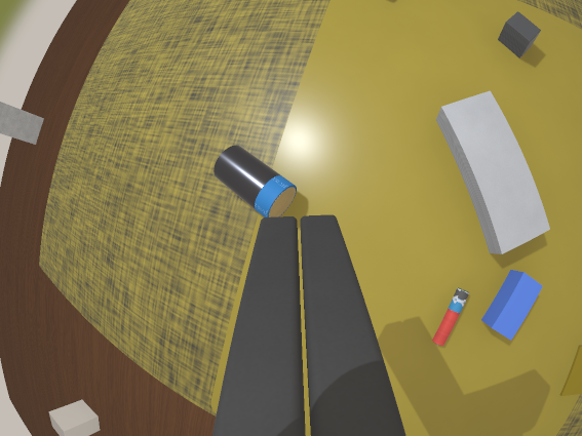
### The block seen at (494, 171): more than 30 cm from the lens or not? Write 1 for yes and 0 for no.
0

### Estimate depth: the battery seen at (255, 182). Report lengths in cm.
It's roughly 19.7 cm from the lens.

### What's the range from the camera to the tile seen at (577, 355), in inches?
The camera is 5.0 in from the tile seen at (577, 355).

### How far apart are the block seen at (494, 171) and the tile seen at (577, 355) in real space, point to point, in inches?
Around 7.6 in.

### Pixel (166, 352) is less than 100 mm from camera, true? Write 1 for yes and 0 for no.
0

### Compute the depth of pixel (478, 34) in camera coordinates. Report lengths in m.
0.179 m, roughly.

